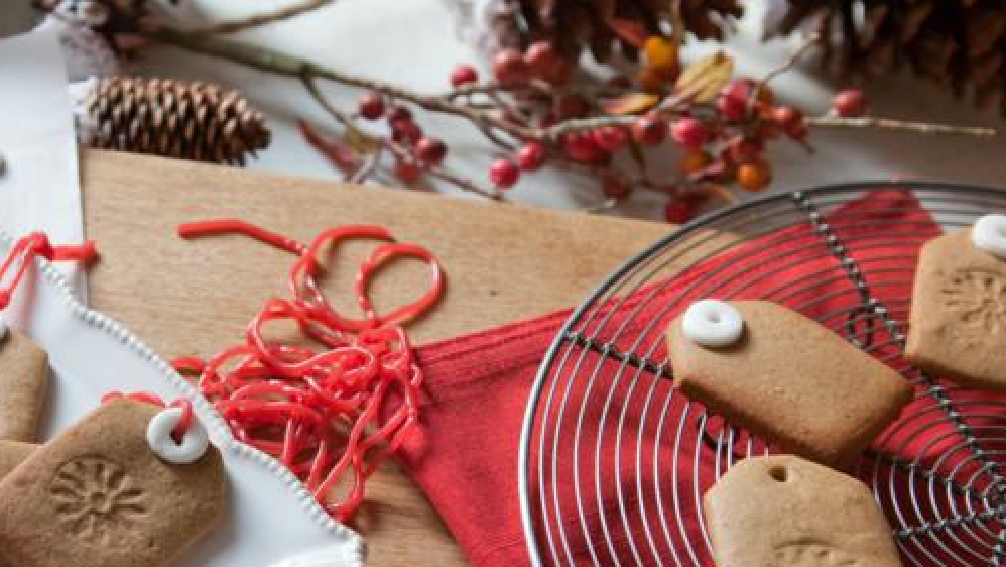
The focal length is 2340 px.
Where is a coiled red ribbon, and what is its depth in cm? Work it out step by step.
Pixel: (327, 380)
Edge pixels: (319, 501), (327, 231)
Apparent span = √((327 − 319)² + (501 − 231)²) = 270 px
True span ≈ 9.2 cm
Distance from the camera = focal length × true span ÷ apparent span = 2340 × 9.2 ÷ 270 = 79.7 cm
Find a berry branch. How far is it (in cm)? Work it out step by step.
Pixel: (575, 120)
Edge pixels: (152, 35), (992, 132)
Apparent span = √((992 − 152)² + (132 − 35)²) = 846 px
True span ≈ 33.1 cm
Distance from the camera = focal length × true span ÷ apparent span = 2340 × 33.1 ÷ 846 = 91.6 cm
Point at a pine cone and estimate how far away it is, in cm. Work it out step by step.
Pixel: (172, 120)
Edge pixels: (79, 109), (271, 134)
Apparent span = √((271 − 79)² + (134 − 109)²) = 194 px
True span ≈ 7.3 cm
Distance from the camera = focal length × true span ÷ apparent span = 2340 × 7.3 ÷ 194 = 88.1 cm
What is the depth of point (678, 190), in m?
0.93
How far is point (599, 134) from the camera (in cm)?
90.0
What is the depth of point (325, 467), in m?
0.79
